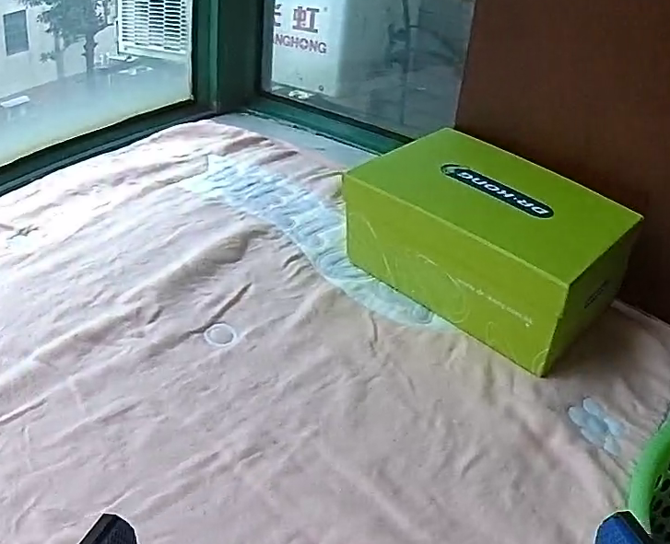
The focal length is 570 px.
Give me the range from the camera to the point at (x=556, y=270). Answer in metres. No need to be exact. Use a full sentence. The point at (x=556, y=270) is at a depth of 0.35 m.
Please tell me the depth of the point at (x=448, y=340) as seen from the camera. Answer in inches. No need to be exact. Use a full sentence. The point at (x=448, y=340) sits 17 in from the camera.
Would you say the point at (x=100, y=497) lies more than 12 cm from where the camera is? Yes.
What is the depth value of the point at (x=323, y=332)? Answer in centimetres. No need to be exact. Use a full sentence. The range from the camera to the point at (x=323, y=332) is 42 cm.
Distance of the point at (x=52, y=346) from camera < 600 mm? Yes.
